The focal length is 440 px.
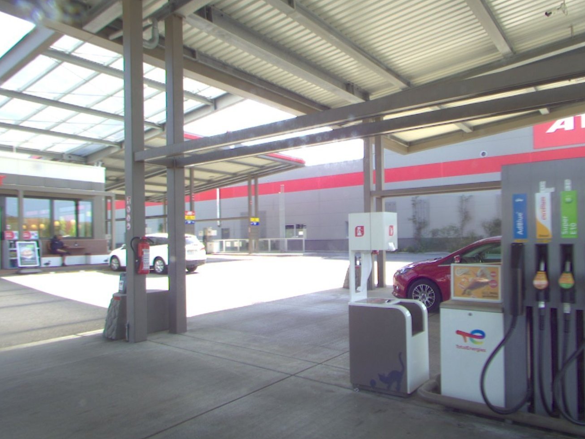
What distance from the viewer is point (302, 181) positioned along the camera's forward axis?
38073mm

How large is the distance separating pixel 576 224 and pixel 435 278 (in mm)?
5161

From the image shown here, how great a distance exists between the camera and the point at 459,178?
29840 mm

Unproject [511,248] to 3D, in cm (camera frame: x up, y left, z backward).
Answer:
(-22, -172, -340)

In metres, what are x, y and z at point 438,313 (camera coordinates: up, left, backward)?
(-1.73, -2.79, -8.26)

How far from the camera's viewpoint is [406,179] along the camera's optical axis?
3222 centimetres

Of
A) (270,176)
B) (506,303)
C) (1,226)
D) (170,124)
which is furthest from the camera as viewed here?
(270,176)

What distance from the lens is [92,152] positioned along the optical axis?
20250mm

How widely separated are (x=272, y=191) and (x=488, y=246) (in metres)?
36.9

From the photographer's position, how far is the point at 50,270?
690 inches

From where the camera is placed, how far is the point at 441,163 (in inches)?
1207

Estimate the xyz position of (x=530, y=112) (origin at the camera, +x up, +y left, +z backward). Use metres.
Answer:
(0.93, -2.16, -3.93)

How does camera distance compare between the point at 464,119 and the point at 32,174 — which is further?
the point at 32,174

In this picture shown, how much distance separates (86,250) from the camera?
20328 mm

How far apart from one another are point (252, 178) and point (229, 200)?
1018 centimetres

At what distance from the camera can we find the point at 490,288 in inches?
147

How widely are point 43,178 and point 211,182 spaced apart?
54.0 feet

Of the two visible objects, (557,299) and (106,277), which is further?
(106,277)

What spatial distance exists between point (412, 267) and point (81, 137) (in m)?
14.5

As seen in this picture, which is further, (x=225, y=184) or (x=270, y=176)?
(x=270, y=176)

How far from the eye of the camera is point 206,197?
149 feet

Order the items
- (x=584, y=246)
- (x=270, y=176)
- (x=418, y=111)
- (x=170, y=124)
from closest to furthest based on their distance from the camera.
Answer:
(x=584, y=246)
(x=418, y=111)
(x=170, y=124)
(x=270, y=176)

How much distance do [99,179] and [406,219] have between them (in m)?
20.7
